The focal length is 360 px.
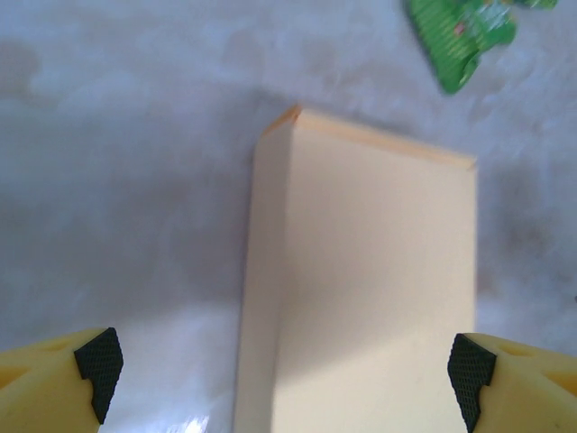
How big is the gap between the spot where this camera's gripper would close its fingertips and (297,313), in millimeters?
36

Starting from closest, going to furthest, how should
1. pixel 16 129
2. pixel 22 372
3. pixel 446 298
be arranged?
pixel 22 372 → pixel 16 129 → pixel 446 298

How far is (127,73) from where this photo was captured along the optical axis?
152 mm

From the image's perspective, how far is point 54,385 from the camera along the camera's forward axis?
6.9cm

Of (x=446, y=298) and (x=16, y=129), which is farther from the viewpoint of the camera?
(x=446, y=298)

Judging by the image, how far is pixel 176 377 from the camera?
0.488ft

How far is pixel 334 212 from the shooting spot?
0.139 m

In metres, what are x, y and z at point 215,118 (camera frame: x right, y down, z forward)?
(-0.031, -0.047, 0.167)

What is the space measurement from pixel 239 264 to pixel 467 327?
0.110m

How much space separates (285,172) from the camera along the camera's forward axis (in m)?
0.135

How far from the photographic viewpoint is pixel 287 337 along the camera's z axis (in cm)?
12.7

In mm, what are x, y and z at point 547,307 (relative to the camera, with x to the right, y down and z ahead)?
(192, 64, 254)

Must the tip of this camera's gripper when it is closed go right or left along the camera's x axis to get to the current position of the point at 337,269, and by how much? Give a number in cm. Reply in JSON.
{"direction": "right", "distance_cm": 2.1}

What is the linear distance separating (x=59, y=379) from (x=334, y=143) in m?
0.115

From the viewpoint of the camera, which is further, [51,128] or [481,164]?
[481,164]

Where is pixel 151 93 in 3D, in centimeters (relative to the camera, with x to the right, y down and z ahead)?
(-5.8, -5.6, 15.6)

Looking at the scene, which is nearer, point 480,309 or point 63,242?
point 63,242

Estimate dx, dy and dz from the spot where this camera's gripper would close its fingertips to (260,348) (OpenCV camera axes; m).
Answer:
(-0.010, 0.016, 0.045)

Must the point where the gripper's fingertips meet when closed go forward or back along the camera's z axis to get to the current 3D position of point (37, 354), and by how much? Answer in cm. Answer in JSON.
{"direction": "back", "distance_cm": 1.9}

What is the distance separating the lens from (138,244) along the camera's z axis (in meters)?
0.148

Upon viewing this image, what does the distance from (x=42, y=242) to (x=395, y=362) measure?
147 mm

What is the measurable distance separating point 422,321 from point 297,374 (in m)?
0.062

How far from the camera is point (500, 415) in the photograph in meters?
0.074

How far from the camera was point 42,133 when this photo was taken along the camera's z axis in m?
0.137

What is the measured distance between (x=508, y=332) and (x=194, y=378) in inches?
8.15

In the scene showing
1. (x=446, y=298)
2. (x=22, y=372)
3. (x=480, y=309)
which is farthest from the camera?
(x=480, y=309)

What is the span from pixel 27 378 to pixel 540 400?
0.093 metres
